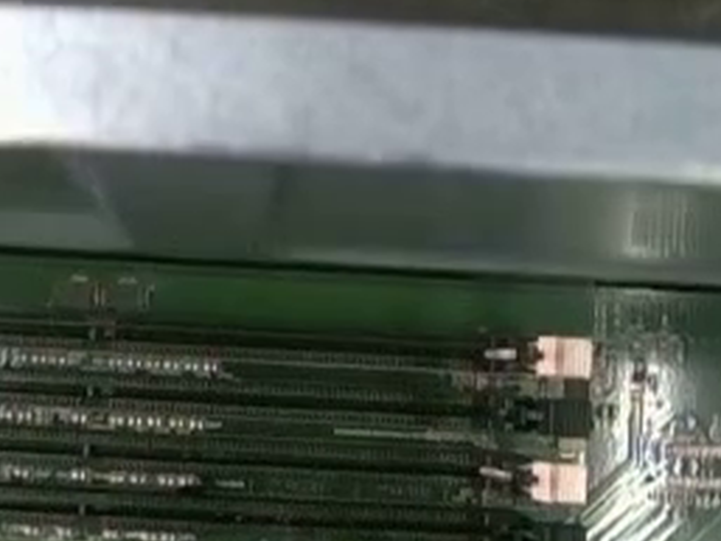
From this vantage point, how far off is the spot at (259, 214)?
The spot at (259, 214) sits about 6.0 in away.

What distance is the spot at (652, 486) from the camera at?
About 8.1 in from the camera.

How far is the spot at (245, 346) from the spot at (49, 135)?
Around 5.8 in, point to point.

